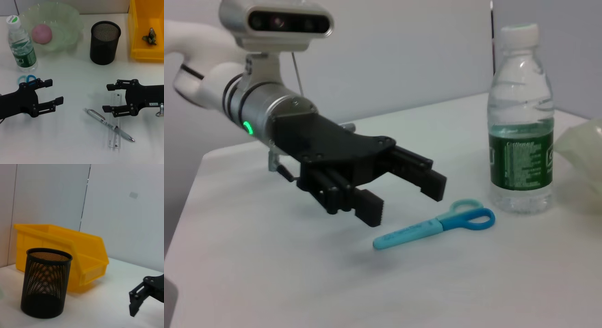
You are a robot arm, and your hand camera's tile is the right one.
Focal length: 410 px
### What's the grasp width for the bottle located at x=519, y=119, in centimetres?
5.7 centimetres, roughly.

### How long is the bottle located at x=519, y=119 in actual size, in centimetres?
It measures roughly 17.3 centimetres.

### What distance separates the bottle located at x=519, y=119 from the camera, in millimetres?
About 370 millimetres.

